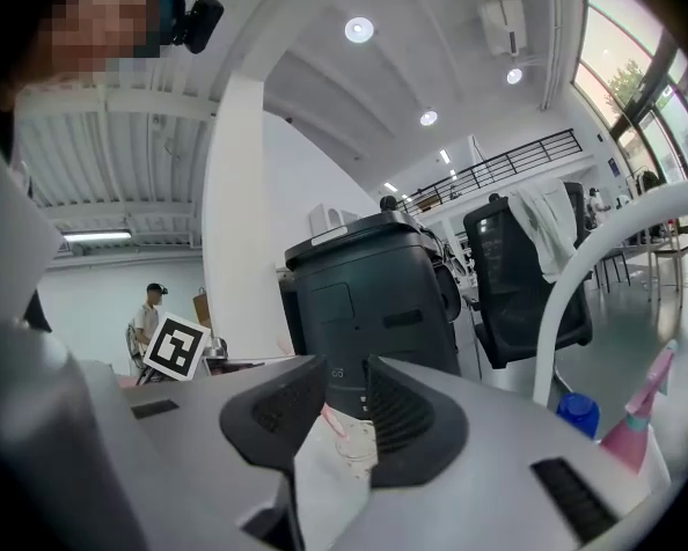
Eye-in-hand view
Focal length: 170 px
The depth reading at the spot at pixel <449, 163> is 14.9 feet.
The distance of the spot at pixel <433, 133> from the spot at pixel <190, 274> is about 24.0 feet.
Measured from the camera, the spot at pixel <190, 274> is 9.7 feet away.
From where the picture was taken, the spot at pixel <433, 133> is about 13.2 feet away.
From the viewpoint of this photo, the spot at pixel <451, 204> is 14.5 feet away.
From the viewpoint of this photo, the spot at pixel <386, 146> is 15.9 feet away.
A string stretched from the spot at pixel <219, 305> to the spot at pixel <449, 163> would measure 22.0 feet.
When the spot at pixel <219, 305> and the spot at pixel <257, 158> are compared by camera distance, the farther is the spot at pixel <257, 158>.
